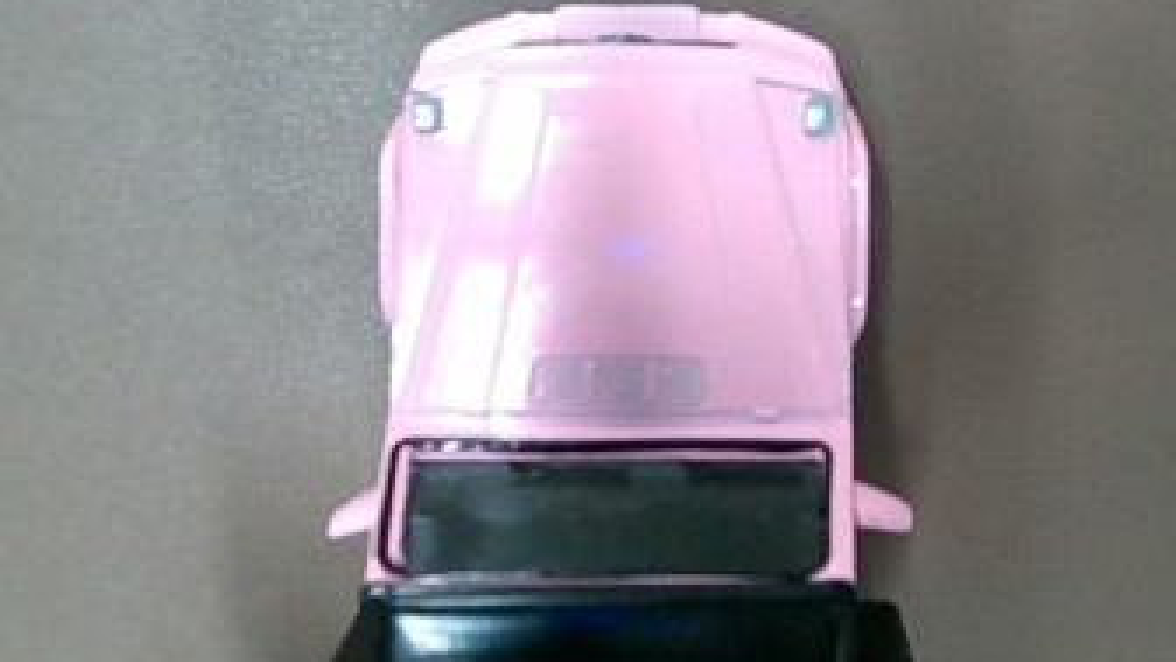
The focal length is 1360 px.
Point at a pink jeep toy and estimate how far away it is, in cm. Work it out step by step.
Position in the image: (624, 187)
Opposite edges: (619, 8), (619, 579)
Span in pixels = 579 - 8 = 571 px
Real span ≈ 5.6 cm
Depth = focal length * real span / span in pixels = 1360 * 5.6 / 571 = 13.3 cm
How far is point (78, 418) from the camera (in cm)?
16.2
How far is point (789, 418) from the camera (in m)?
0.129
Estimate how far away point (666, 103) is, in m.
0.134
